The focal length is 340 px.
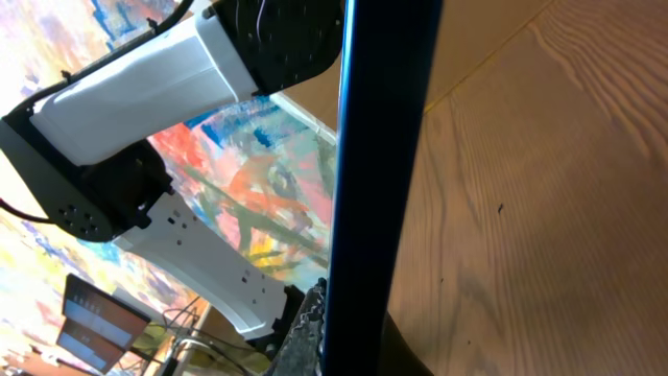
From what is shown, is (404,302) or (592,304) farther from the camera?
(404,302)

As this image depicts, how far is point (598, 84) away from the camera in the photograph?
41.8cm

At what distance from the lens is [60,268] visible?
67.33 inches

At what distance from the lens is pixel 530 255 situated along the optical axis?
1.180ft

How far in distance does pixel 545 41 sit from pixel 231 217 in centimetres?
104.8

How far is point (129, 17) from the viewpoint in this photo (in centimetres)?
83.3

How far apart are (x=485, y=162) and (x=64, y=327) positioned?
2041 mm

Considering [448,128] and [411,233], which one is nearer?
[411,233]

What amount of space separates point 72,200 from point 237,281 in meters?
0.179

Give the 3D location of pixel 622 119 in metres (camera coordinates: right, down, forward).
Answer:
(0.315, -0.072, 0.362)

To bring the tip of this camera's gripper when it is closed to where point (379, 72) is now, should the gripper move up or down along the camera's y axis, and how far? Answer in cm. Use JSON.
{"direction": "up", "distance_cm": 4.9}

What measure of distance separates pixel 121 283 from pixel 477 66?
1.803 m

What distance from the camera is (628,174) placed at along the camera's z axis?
323mm

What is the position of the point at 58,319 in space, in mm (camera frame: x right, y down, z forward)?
(-1723, 841, 2123)

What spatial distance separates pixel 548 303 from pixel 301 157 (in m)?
0.761

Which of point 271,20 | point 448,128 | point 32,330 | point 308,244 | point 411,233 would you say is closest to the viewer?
point 271,20

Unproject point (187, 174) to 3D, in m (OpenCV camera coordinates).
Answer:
(-0.481, -0.038, 1.133)

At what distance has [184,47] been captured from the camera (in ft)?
0.651

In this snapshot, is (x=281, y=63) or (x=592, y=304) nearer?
(x=281, y=63)

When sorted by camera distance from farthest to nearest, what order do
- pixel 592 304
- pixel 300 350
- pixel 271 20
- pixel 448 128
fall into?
pixel 448 128 → pixel 592 304 → pixel 271 20 → pixel 300 350

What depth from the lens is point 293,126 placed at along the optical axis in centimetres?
93.4

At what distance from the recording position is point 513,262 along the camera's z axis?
0.373 metres

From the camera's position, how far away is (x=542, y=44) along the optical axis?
57.0 centimetres

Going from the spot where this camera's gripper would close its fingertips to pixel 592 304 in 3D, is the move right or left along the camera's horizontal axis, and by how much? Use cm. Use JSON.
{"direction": "right", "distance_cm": 22.2}

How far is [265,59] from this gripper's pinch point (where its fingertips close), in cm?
14.9

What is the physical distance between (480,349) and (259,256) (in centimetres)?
110.6

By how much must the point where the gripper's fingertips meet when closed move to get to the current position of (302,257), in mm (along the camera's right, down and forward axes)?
(-110, 237, 1205)
